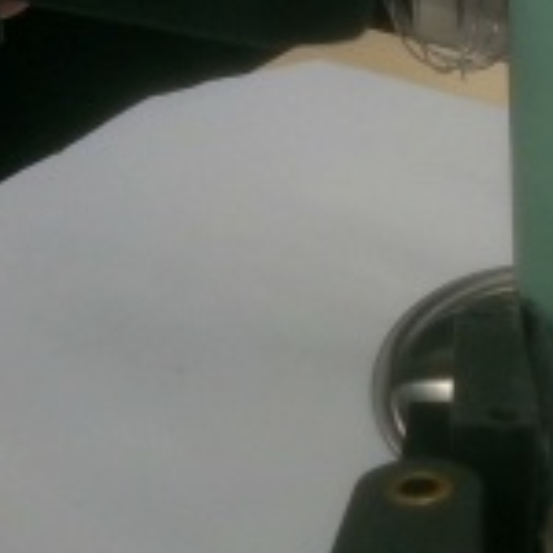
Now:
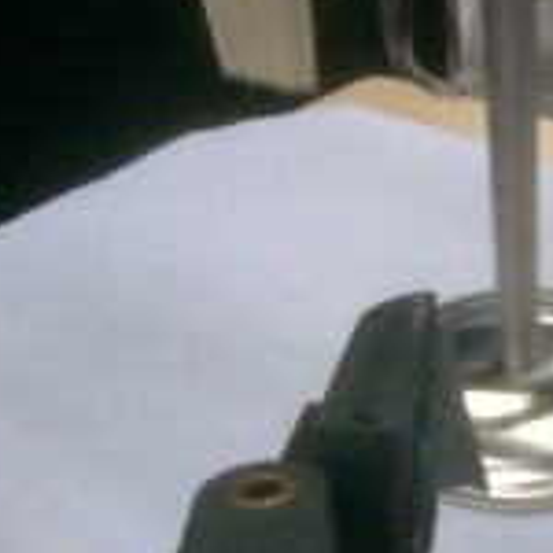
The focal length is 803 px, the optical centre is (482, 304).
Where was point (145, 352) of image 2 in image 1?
[129, 350]
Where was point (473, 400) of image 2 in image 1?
hidden
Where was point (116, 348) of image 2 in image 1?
[96, 347]
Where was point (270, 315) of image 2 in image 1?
[261, 302]
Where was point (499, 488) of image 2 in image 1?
hidden
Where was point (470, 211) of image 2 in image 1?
[462, 178]
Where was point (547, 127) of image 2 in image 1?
hidden
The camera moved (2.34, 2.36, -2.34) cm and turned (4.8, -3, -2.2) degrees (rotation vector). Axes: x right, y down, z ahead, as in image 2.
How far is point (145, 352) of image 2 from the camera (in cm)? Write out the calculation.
In image 1: (129, 350)
Lens distortion: small
Without the rotation = (129, 350) rotated by (-4.8, 3, 2.2) degrees = (173, 404)
Shift in y = 404 - 352 = 52 px
Pixels from centre = 404 - 304 = 100 px
Depth = (focal length × move down - pixels from centre × move ahead) / shift = (803 × 2.36 - 100 × (-2.34)) / 52 = (1895.08 - (-234)) / 52 = 2129.08 / 52 = 40.9 cm
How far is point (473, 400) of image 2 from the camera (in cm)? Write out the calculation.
In image 1: hidden, so can't triangulate
Depth by eye ≈ 36.5 cm
